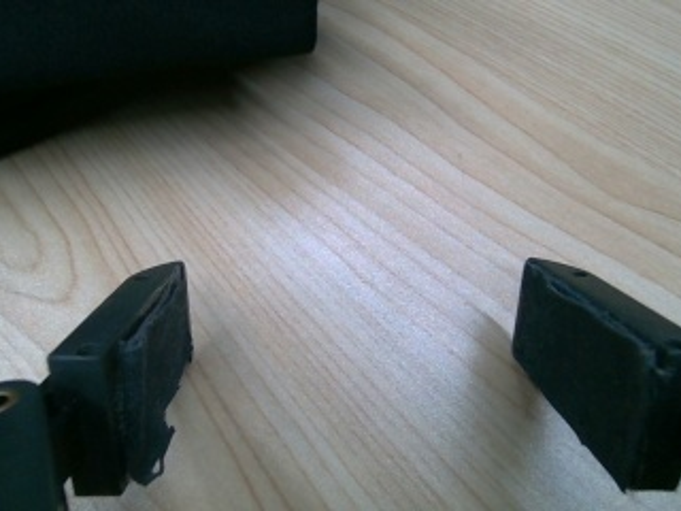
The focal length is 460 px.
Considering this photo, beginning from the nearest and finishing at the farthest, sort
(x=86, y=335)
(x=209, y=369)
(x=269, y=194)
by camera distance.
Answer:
1. (x=86, y=335)
2. (x=209, y=369)
3. (x=269, y=194)

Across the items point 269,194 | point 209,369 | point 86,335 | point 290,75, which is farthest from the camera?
point 290,75

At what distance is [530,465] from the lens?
0.095 m

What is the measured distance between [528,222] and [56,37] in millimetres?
128

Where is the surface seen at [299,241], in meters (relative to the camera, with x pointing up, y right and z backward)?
(0.004, -0.011, -0.118)

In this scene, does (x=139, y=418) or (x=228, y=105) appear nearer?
(x=139, y=418)

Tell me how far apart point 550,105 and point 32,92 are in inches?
6.17

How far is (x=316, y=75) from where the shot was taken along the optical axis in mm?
149

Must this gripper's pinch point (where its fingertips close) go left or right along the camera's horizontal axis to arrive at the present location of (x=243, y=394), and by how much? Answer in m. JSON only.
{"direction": "left", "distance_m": 0.023}

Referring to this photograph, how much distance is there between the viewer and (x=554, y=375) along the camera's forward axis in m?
0.081

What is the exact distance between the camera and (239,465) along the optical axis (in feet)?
0.300

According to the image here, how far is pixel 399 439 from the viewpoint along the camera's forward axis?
0.096 m

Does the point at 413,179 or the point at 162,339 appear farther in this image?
the point at 413,179

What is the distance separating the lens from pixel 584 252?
0.398ft

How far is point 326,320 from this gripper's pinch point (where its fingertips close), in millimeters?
11

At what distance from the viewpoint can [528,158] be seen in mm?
136

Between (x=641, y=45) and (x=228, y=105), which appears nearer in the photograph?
(x=228, y=105)

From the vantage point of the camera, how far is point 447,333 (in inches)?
4.26

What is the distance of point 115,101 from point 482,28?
0.127 meters

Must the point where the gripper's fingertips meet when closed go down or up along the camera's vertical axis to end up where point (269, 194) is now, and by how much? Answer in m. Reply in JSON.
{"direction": "up", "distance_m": 0.023}

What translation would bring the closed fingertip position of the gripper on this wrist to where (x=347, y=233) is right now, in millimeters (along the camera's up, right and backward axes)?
(12, 0, -7)

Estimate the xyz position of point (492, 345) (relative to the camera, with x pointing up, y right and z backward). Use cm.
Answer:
(-2.1, 3.4, -10.7)

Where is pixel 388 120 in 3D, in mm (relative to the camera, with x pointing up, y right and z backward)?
(41, 14, -141)

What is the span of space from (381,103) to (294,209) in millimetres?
48

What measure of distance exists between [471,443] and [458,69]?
0.381 feet

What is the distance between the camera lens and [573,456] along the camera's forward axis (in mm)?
97

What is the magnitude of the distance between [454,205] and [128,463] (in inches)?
3.83
